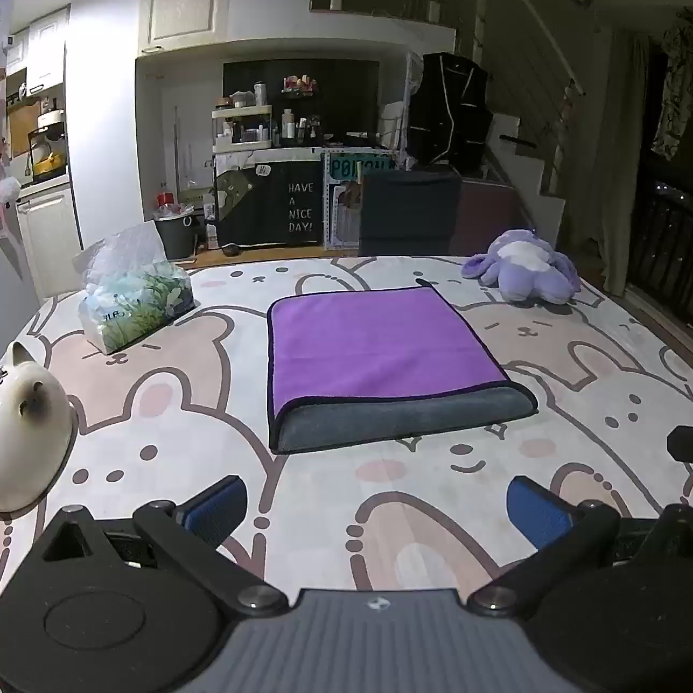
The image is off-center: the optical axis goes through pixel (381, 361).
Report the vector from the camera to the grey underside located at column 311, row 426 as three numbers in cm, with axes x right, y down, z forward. [-6.4, 3.9, 39.1]
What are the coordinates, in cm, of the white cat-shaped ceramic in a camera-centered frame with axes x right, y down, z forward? [-33.9, 5.4, 28.6]
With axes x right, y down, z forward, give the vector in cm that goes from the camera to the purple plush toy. [26.5, -22.6, 68.7]
